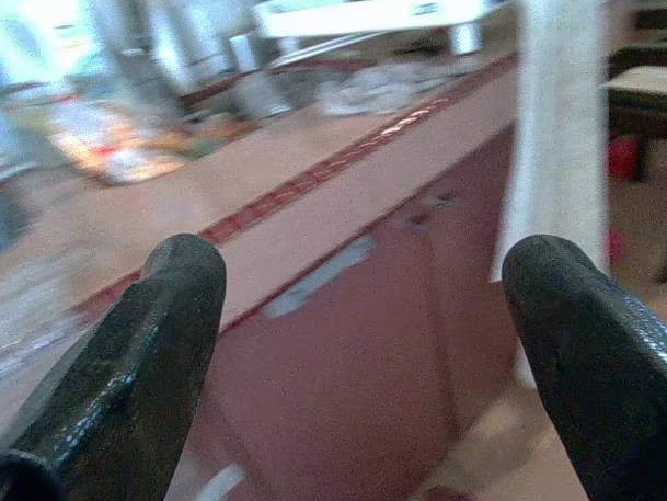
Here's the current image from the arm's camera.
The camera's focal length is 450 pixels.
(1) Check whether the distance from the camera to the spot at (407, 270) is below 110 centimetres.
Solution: Yes
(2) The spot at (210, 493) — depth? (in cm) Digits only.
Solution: 46.3
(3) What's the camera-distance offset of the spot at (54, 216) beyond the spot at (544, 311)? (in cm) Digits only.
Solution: 35.8
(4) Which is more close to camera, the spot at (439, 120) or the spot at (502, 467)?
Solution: spot at (439, 120)
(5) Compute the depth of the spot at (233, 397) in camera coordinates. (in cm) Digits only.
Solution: 42.7
